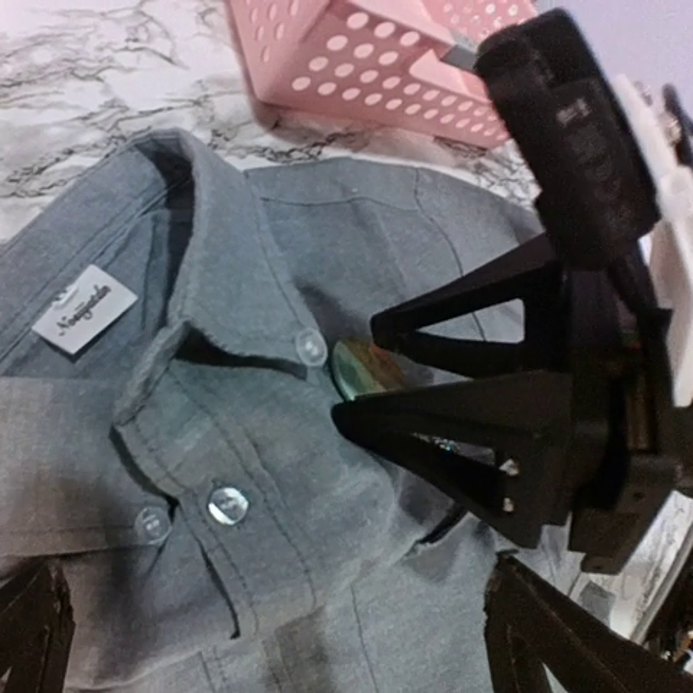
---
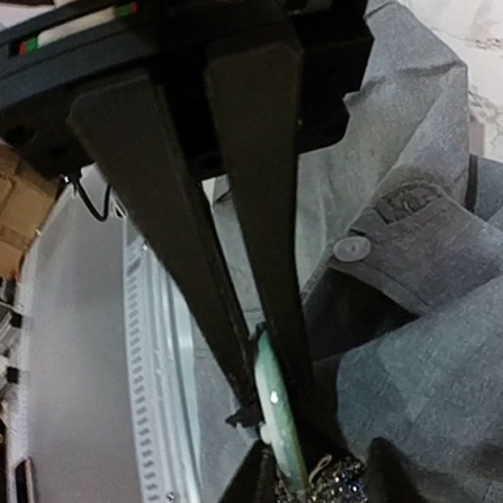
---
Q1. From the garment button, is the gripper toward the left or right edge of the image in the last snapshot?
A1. left

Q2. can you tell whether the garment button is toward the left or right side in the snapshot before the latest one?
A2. left

